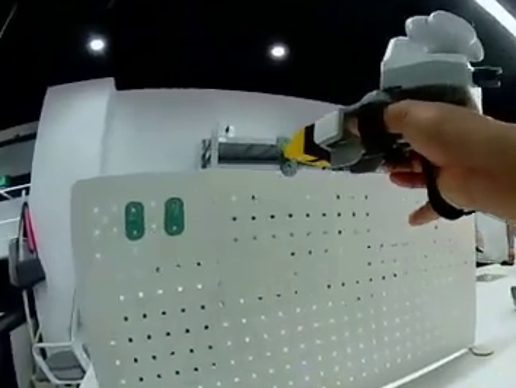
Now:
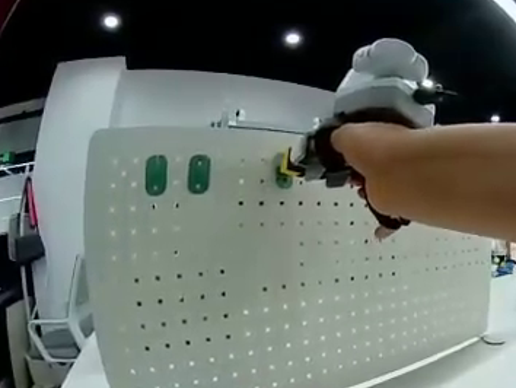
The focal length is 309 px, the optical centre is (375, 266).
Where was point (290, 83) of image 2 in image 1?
[279, 96]
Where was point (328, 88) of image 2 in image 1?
[317, 98]
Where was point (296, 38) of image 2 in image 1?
[282, 51]
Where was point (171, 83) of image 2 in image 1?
[160, 102]
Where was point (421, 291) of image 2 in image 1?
[403, 308]
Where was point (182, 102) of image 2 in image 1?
[173, 121]
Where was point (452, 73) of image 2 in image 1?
hidden
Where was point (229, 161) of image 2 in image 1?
[203, 200]
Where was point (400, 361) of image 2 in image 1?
[385, 377]
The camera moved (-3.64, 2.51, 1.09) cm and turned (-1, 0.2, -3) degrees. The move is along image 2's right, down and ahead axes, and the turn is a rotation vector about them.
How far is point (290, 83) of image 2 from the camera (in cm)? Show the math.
Same point in image 1: (279, 96)
Lens distortion: too large to triangulate
Depth by eye ≈ 272.3 cm
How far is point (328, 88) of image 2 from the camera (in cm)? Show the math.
Same point in image 1: (317, 98)
Lens distortion: too large to triangulate
Depth by eye ≈ 300.6 cm
